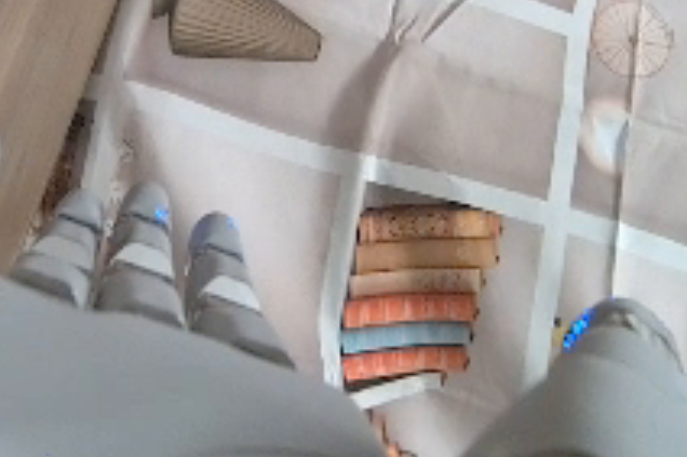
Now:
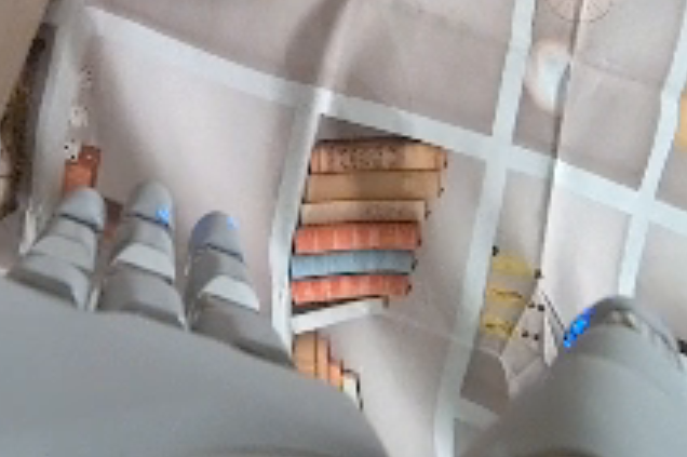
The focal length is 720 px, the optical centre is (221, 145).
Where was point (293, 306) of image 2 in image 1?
[344, 381]
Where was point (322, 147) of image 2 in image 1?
[369, 215]
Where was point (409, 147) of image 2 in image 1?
[461, 213]
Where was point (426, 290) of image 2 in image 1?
[485, 363]
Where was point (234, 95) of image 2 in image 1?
[278, 164]
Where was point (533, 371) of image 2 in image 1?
hidden
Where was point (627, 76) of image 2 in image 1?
out of view
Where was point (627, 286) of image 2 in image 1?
out of view
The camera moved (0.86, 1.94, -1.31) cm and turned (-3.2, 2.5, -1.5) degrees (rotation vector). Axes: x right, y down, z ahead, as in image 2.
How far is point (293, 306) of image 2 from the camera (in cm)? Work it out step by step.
In image 1: (344, 381)
Lens distortion: small, but non-square pixels can throw off triangulation
Estimated depth ~ 56.4 cm
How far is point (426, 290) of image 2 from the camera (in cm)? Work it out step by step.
In image 1: (485, 363)
Lens distortion: small, but non-square pixels can throw off triangulation
Estimated depth ~ 56.7 cm
